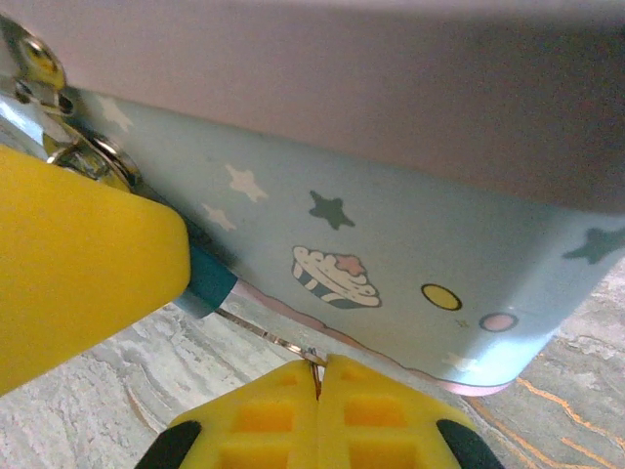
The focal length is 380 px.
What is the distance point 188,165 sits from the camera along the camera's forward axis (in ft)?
0.20

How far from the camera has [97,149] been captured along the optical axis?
0.223 ft

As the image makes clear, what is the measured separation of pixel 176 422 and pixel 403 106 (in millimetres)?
61

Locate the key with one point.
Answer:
(263, 335)

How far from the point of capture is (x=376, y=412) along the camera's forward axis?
73 mm

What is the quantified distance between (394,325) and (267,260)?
0.089 ft

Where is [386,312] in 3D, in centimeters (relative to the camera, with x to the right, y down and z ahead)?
(1.3, 1.4, 6.9)

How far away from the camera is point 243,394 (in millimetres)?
74

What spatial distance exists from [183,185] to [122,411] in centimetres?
13.9

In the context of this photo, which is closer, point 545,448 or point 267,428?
point 267,428

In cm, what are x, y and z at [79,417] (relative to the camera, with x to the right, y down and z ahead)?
(-10.3, 8.0, 16.6)

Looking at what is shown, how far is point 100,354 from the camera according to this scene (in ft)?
0.56

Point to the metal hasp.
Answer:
(68, 161)

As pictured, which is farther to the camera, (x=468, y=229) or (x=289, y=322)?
(x=289, y=322)

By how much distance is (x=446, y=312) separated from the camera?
6.0 cm

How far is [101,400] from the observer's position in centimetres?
16.5

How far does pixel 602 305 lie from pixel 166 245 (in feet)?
0.46

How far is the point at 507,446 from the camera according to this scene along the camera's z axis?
0.12 m
